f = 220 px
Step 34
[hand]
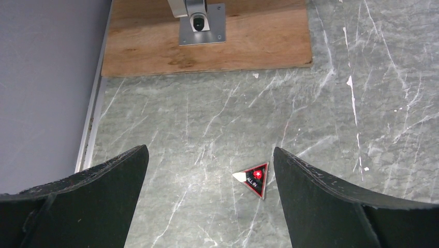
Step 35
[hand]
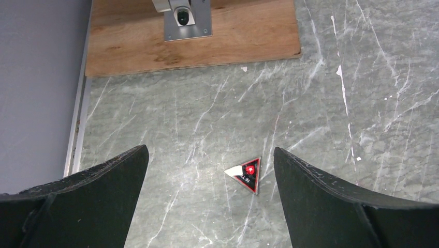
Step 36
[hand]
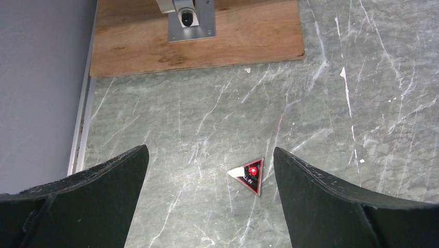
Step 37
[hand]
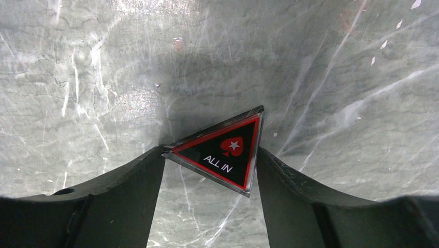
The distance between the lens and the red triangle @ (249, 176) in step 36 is 38.5cm.
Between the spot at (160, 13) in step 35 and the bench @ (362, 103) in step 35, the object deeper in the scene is the spot at (160, 13) in step 35.
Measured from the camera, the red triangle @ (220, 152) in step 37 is 14.3cm away.
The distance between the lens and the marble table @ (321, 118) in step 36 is 40.0cm.
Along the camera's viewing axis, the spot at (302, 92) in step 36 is 41.6cm out.
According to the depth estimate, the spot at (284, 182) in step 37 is 8.7cm from the camera.
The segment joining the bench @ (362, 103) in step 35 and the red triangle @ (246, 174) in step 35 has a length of 24.5cm.
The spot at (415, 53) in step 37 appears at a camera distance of 11.8cm.
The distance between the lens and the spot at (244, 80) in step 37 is 12.7cm.
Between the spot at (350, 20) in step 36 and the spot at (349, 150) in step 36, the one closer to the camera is the spot at (349, 150) in step 36.
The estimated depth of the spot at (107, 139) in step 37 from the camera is 14.8cm.
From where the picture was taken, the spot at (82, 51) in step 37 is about 11.9cm away.
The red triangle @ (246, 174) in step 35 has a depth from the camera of 38.5cm.
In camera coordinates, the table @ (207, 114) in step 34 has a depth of 44.0cm.
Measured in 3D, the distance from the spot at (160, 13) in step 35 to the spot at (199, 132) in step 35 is 27.4cm.
